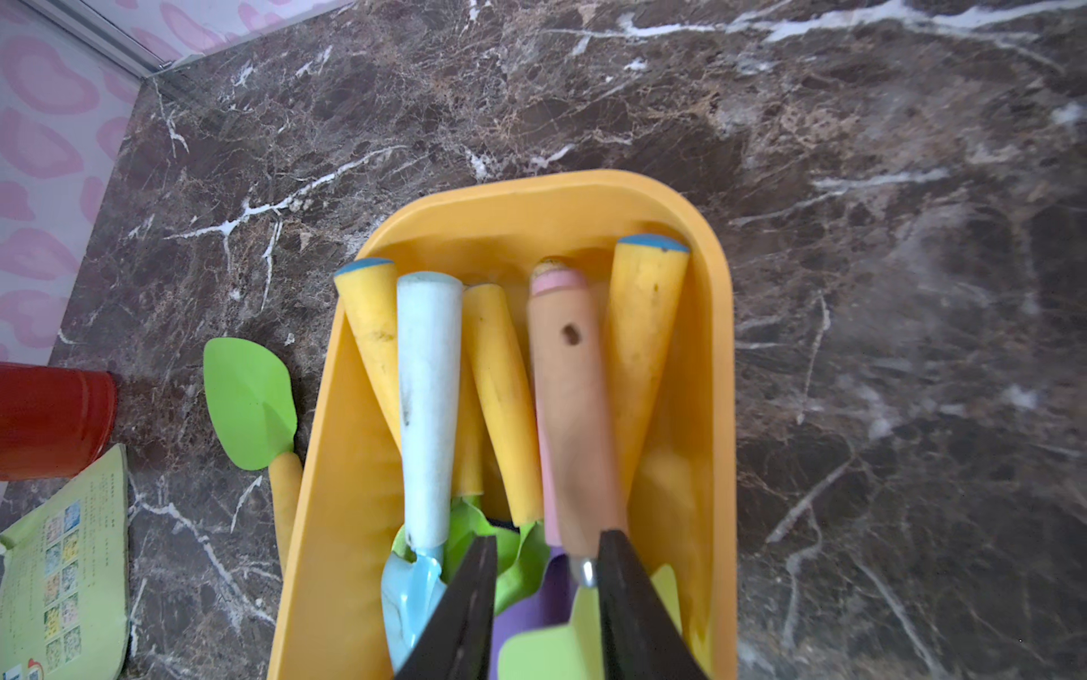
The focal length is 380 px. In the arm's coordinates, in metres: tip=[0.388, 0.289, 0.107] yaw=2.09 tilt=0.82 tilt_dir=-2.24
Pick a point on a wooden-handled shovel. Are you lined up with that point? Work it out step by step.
Wooden-handled shovel: at (573, 413)
Where the gripper would land if lowered straight down: (577, 536)
Error right in the picture: about 0.000 m
Error up in the picture: about 0.037 m
Picture right, in the arm's axes = (cos(yaw), sin(yaw)) = (cos(2.09), sin(2.09)) = (-0.496, 0.868)
Picture up, in the arm's axes = (-sin(yaw), cos(yaw)) = (-0.868, -0.496)
Move = error right * picture right + error up * picture up = 0.000 * (-0.496, 0.868) + 0.037 * (-0.868, -0.496) = (-0.032, -0.018) m
New position = tip + move = (0.388, 0.289) + (-0.032, -0.018) = (0.356, 0.271) m
Length of the move = sqrt((-0.032)^2 + (-0.018)^2) = 0.037 m
Lined up (within 0.02 m)? 0.037 >= 0.02, so no
